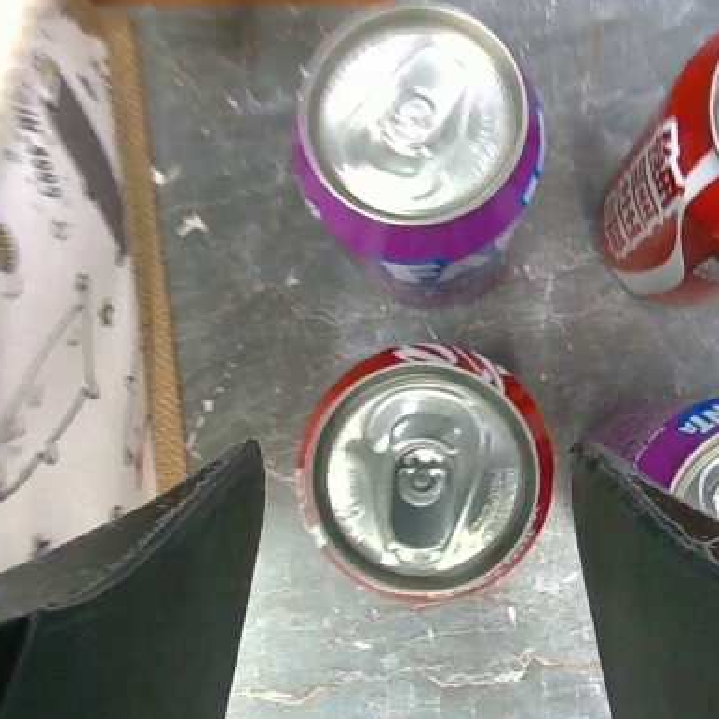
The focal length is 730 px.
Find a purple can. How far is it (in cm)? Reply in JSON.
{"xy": [418, 140], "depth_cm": 17.2}
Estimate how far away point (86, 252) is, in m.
0.212
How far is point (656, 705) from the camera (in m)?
0.098
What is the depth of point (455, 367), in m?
0.170
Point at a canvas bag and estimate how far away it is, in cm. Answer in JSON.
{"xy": [0, 382], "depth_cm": 16.5}
